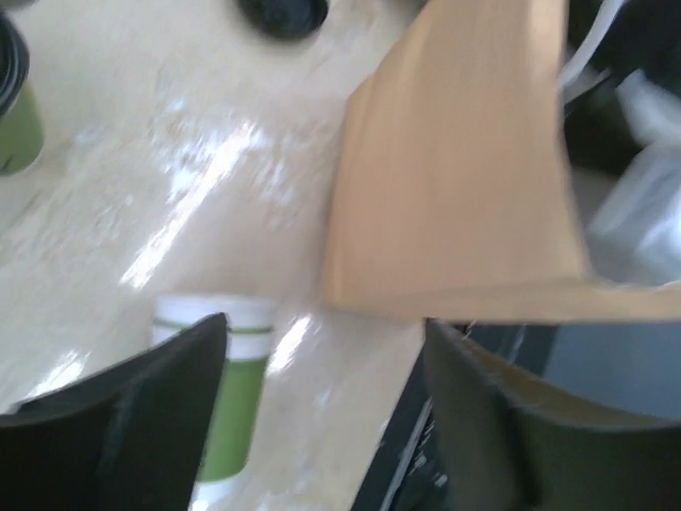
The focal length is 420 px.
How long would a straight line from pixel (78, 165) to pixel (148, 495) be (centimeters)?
Around 30.5 cm, point to point.
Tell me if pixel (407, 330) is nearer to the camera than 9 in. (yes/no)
No
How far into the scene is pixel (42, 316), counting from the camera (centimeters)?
I'd say 29.3 cm.
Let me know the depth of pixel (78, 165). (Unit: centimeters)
31.5 cm, roughly.
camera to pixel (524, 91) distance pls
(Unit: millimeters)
173 mm or so.
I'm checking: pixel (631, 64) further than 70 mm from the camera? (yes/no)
Yes
